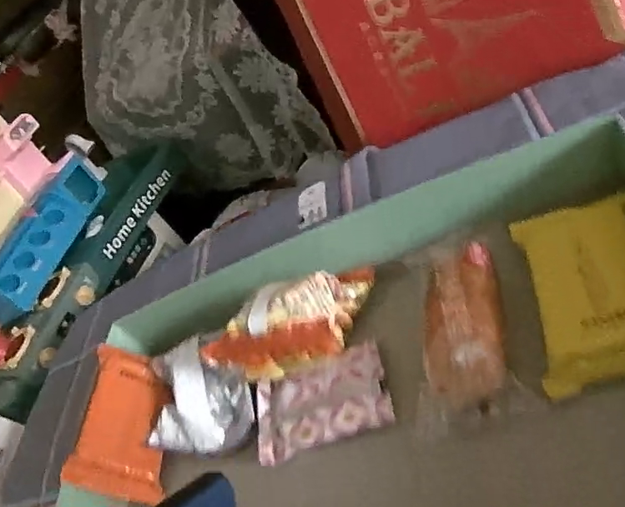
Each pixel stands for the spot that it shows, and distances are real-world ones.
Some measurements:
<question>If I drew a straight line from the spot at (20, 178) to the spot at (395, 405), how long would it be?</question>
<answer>90 centimetres</answer>
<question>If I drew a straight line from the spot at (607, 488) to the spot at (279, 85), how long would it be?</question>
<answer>82 centimetres</answer>
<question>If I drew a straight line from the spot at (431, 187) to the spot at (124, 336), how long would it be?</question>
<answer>26 centimetres</answer>
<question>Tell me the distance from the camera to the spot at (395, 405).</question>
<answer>32 centimetres</answer>
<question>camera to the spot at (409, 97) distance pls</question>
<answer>58 centimetres</answer>
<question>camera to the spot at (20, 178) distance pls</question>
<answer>99 centimetres</answer>
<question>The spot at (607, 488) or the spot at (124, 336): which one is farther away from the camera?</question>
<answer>the spot at (124, 336)</answer>
